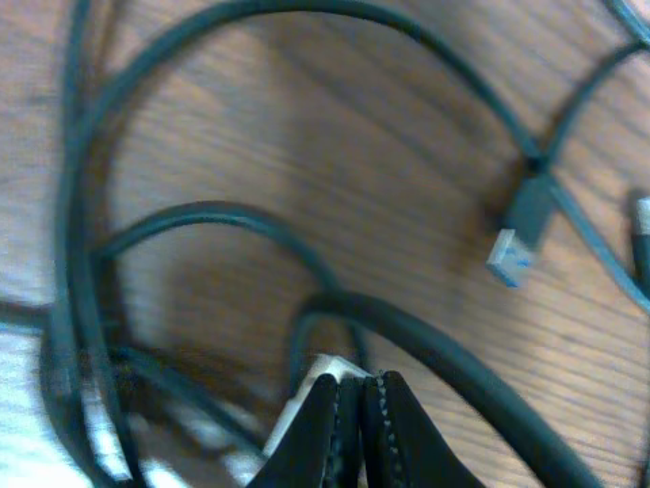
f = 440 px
How far away does pixel (99, 278) sit from the point where this was shot, in centimetres?
Around 10.7 cm

How far is pixel (276, 191) from where the picture was taken, in centimetres?
Around 11.7 cm

Would you say pixel (214, 50) is behind pixel (543, 334), depth-wise, from the camera's view?
Nope

How much distance lies between pixel (404, 244) and pixel (99, 278), point to point, in centimetres?
Around 7.8 cm

I'd like the distance from the camera to pixel (478, 174). Measure in centimetres.
Around 13.1 cm

